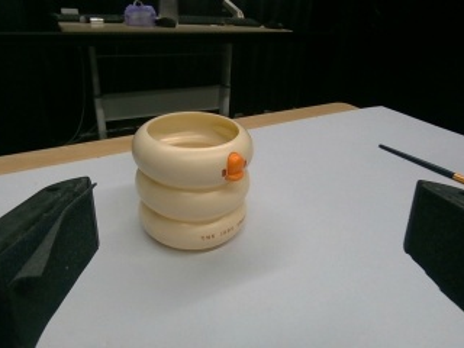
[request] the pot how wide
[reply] 9.6 cm
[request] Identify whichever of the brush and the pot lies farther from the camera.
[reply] The brush
